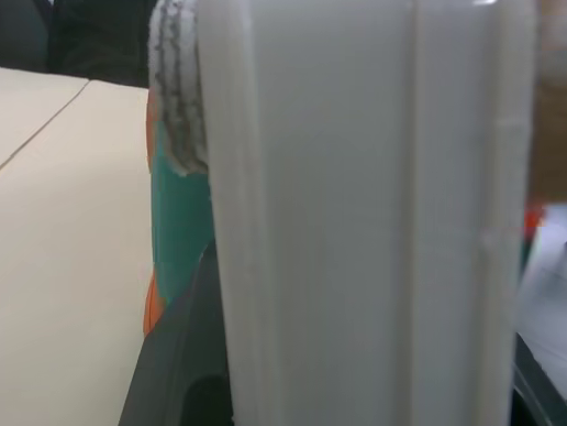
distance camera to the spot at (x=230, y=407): 6.0 cm
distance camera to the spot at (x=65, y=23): 77.5 cm
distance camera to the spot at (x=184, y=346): 6.2 cm
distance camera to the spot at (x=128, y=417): 5.7 cm
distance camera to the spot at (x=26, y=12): 82.4 cm
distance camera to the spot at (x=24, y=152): 40.7 cm
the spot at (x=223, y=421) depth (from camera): 6.0 cm
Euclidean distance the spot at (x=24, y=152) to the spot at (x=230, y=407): 43.3 cm
